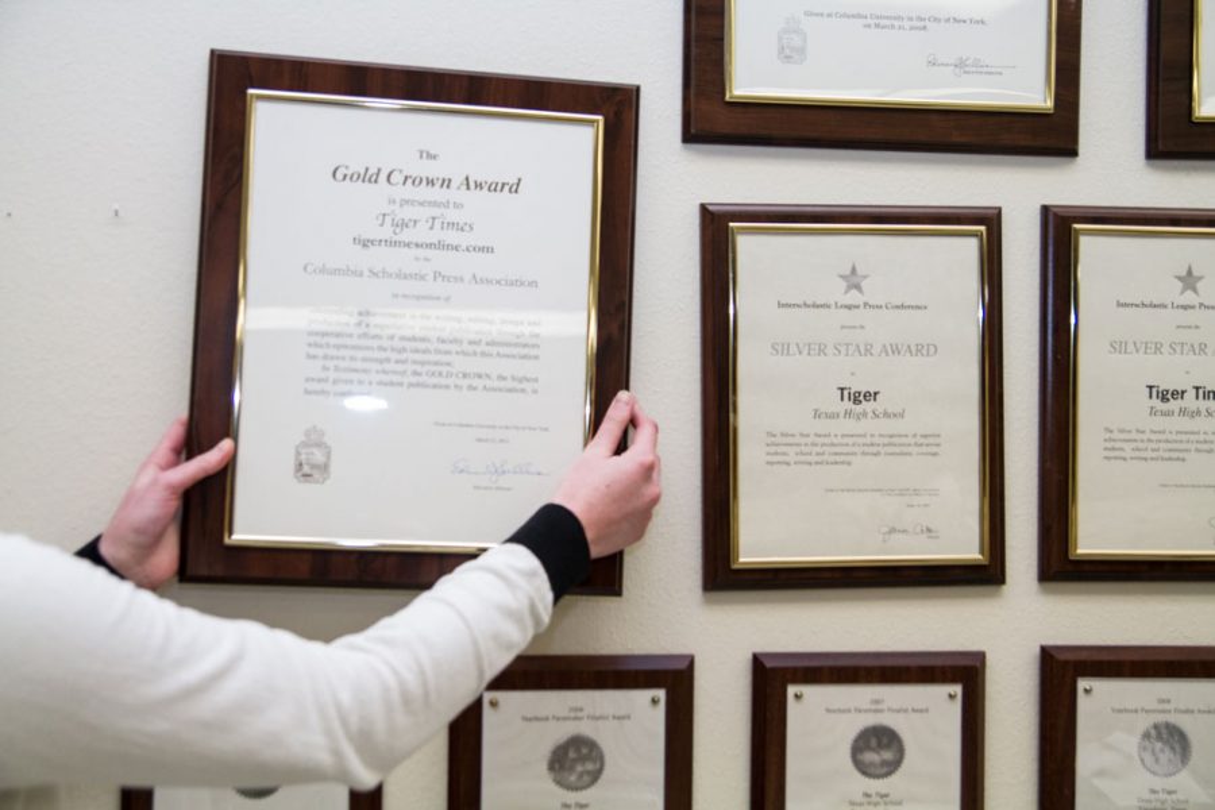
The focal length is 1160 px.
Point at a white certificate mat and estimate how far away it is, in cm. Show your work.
Position in the image: (409, 319)
Opposite edges: (369, 546), (450, 108)
Size in the image = √((450 - 369)² + (546 - 108)²) = 445 px
True size ≈ 35.6 cm
Distance = focal length · true size / size in the image = 1160 · 35.6 / 445 = 92.8 cm
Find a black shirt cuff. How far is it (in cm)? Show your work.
Position in the image: (556, 546)
Opposite edges: (539, 509), (574, 585)
Size in the image = √((574 - 539)² + (585 - 509)²) = 84 px
True size ≈ 6.0 cm
Distance = focal length · true size / size in the image = 1160 · 6.0 / 84 = 82.9 cm
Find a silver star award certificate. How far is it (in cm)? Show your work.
Position in the image: (859, 394)
Opposite edges: (856, 227), (859, 562)
Size in the image = √((859 - 856)² + (562 - 227)²) = 335 px
True size ≈ 27.9 cm
Distance = focal length · true size / size in the image = 1160 · 27.9 / 335 = 96.6 cm
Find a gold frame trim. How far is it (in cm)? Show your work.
Position in the image: (243, 304)
Opposite edges: (300, 547), (478, 105)
Size in the image = √((478 - 300)² + (547 - 105)²) = 476 px
True size ≈ 37.7 cm
Distance = focal length · true size / size in the image = 1160 · 37.7 / 476 = 91.9 cm
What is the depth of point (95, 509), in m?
0.93
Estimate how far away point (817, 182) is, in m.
0.98
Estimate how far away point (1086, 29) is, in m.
1.00
